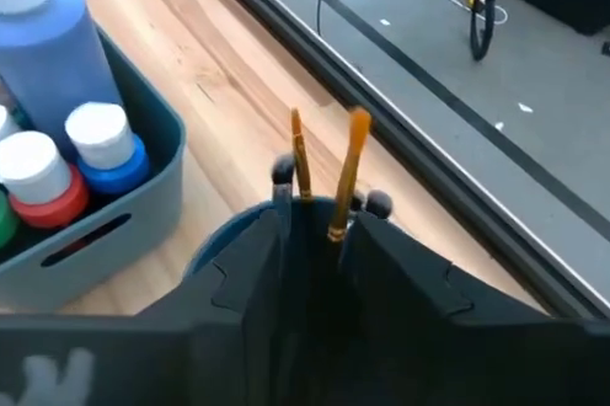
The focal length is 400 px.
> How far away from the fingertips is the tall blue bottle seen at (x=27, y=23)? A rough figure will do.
6 inches
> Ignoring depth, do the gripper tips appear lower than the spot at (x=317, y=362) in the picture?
no
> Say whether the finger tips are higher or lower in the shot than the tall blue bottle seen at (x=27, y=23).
lower
